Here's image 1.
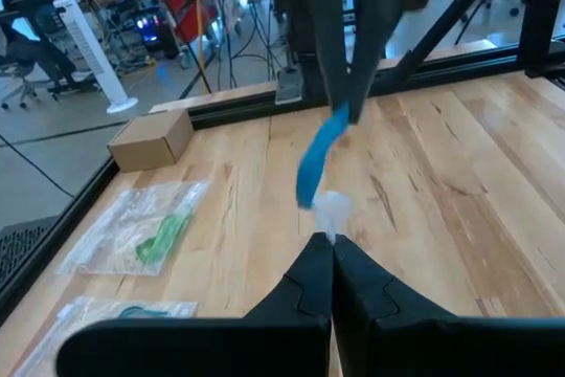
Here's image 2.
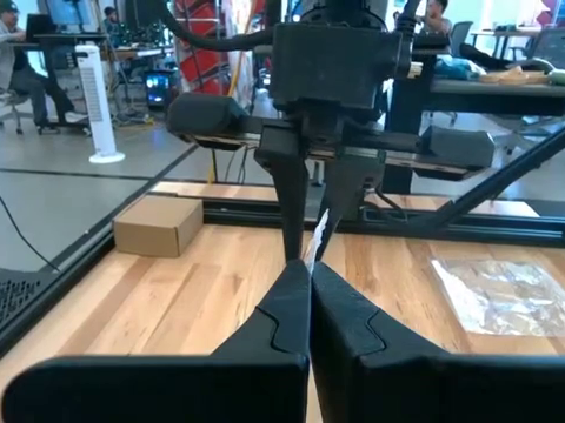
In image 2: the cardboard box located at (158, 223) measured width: 131 mm
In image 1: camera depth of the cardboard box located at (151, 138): 542 mm
